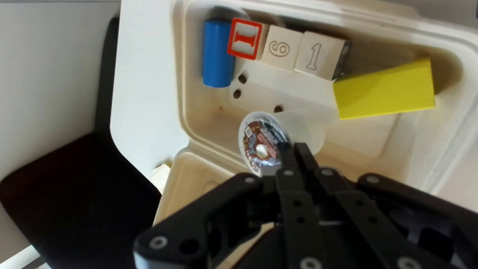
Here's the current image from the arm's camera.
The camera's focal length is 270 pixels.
1. Tell me if the yellow block near (386, 89) would slide into a 1.5 centimeters opening without touching the sides.
Options: No | Yes
No
2. please estimate depth for the yellow block near (386, 89)
Options: 2.2 centimeters | 9.1 centimeters | 18.6 centimeters | 4.4 centimeters
18.6 centimeters
3. Work out whether the blue cylinder near (217, 54) or the printed brown foil lid near (257, 142) is the more distant one.
Options: the printed brown foil lid | the blue cylinder
the blue cylinder
